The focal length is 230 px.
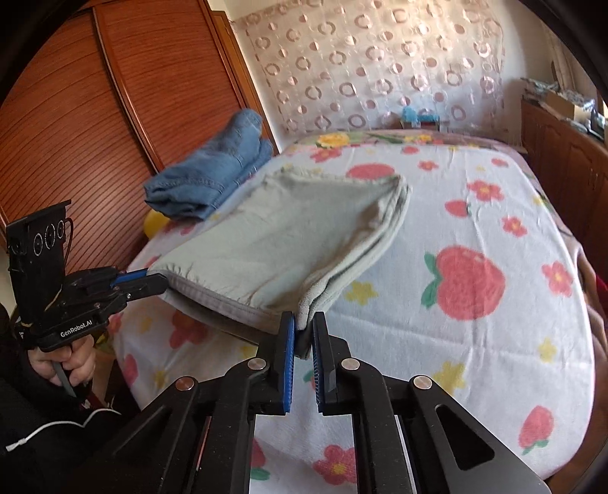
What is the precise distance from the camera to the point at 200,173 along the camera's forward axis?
40.5 cm

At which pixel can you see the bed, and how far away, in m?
[475, 342], 0.143 m

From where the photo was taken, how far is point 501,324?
14.2 centimetres

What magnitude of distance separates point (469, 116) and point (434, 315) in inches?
82.82

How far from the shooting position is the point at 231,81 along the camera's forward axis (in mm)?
1031

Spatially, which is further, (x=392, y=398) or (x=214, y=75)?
(x=214, y=75)

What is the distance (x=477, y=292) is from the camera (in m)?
0.17

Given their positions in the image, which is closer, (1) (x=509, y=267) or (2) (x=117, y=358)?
(1) (x=509, y=267)

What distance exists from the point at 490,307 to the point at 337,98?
2178 mm

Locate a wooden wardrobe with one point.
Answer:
(95,114)

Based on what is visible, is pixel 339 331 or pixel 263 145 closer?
pixel 339 331

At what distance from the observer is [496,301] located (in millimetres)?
155

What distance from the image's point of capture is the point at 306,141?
1366 millimetres

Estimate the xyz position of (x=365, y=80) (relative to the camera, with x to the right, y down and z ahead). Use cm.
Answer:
(56.4, -154.0, 149.6)

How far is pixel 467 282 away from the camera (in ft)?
0.58

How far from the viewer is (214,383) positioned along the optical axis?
0.07m

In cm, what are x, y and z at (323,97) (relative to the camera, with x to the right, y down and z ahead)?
(24.0, -152.2, 175.6)

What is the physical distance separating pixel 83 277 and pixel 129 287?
4.6cm

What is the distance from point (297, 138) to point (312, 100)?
1.465 ft
